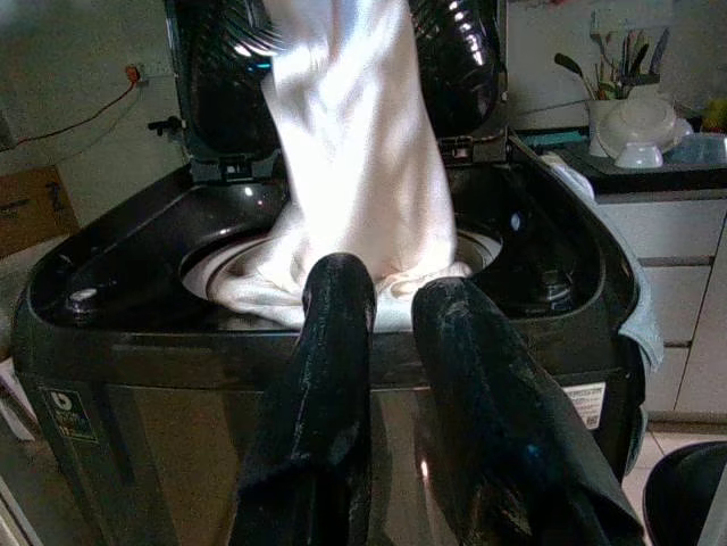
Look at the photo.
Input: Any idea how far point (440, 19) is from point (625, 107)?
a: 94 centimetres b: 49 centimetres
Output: a
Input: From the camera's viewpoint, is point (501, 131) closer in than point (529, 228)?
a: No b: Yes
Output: a
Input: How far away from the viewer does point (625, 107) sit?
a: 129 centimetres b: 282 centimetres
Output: a
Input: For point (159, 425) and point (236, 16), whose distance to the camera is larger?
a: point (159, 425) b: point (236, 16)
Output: b
